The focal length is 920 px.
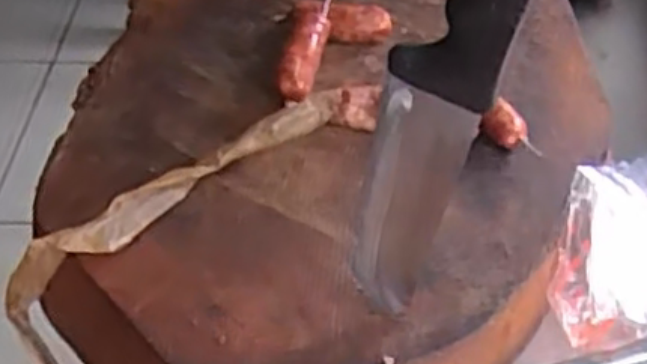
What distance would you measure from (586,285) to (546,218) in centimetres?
6.9

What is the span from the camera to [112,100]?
2.253ft

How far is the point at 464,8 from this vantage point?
14.68 inches

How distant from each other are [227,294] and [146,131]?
14.9cm

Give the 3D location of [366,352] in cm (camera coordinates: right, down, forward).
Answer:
(2.5, 9.7, 53.7)

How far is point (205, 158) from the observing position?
62.6 cm

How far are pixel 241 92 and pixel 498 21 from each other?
13.47 inches

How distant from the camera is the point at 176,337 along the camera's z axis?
54.8 cm

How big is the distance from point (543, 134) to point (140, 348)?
299mm

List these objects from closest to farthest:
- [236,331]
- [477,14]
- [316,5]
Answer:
1. [477,14]
2. [236,331]
3. [316,5]

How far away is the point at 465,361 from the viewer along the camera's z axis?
55.7cm

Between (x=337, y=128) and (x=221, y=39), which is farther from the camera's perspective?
(x=221, y=39)

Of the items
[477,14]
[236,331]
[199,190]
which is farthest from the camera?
[199,190]

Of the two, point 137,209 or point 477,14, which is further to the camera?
point 137,209

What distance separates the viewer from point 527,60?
69.8 centimetres

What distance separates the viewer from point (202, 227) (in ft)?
1.99

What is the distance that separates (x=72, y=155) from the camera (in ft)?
2.14

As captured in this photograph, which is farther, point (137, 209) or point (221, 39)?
point (221, 39)

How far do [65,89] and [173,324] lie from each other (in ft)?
4.48

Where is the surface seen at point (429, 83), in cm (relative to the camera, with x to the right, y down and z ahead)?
(4.7, -4.4, 40.7)

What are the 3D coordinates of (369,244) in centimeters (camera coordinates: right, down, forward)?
(2.5, 3.4, 50.2)

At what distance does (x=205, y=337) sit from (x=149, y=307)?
42 millimetres

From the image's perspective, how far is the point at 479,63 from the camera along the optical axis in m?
0.39
